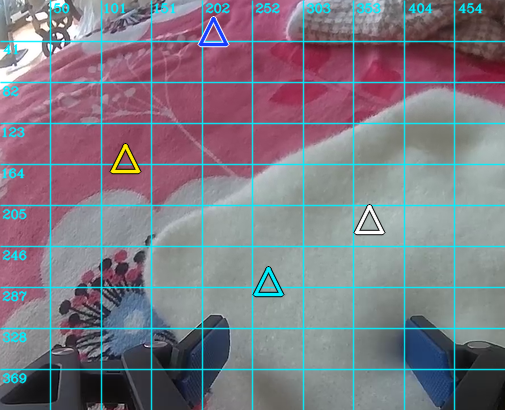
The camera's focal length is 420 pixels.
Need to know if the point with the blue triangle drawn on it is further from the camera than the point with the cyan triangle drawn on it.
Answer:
yes
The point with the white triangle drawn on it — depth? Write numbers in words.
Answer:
one hundred ninety-one millimetres
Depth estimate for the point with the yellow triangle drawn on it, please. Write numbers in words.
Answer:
three hundred fifty-three millimetres
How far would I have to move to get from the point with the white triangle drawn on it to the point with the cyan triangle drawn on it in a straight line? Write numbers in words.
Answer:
fifty-five millimetres
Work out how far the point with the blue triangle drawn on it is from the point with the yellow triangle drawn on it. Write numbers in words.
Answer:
two hundred twenty-three millimetres
